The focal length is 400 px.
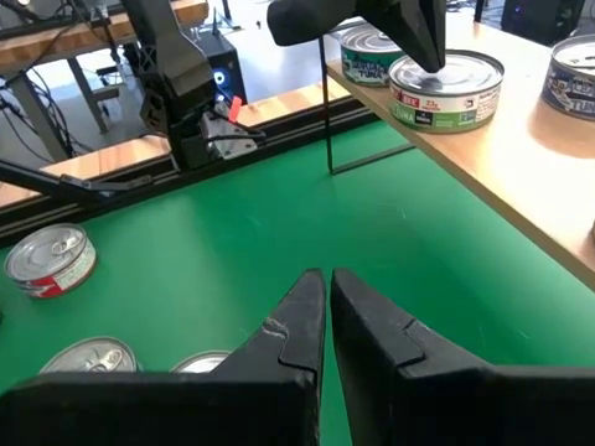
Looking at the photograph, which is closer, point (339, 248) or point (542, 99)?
point (542, 99)

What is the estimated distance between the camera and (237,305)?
1.276ft

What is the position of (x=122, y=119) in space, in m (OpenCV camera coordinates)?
(-1.058, -0.625, 2.409)

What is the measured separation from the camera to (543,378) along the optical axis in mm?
35

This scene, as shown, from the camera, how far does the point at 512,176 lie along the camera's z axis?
0.843ft

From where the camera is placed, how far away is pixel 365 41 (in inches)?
14.54

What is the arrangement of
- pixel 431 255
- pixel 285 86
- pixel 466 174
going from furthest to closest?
1. pixel 285 86
2. pixel 431 255
3. pixel 466 174

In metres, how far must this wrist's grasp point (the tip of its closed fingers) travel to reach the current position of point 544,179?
0.209

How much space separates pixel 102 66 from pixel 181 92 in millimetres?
2737

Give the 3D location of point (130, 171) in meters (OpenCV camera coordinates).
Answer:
(-0.234, -0.072, 0.561)

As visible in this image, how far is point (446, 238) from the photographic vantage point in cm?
42.2

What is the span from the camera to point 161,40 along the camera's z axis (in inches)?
17.36

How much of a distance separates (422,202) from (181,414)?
463mm

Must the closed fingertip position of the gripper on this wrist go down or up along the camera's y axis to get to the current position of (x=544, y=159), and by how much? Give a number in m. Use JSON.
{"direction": "up", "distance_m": 0.060}

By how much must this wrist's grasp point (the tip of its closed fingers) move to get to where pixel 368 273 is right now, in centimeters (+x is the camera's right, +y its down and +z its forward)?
(6.0, 3.2, 29.1)

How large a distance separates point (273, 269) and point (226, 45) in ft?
6.349

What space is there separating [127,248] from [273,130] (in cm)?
27.3

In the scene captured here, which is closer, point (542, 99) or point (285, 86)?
point (542, 99)

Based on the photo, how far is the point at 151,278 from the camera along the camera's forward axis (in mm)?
429

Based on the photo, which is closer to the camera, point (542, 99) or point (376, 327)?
point (376, 327)

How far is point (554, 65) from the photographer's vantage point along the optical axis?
0.302 m

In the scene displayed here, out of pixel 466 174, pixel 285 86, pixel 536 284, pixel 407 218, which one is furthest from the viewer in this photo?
pixel 285 86

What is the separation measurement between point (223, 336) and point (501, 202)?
0.833 ft

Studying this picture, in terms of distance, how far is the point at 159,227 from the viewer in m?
0.491

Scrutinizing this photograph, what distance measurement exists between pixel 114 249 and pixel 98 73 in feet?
8.777

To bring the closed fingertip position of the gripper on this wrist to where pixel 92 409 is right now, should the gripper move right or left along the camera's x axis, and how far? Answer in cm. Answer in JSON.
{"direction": "left", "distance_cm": 2.7}

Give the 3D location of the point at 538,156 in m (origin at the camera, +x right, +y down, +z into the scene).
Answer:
(0.162, -0.045, 0.269)
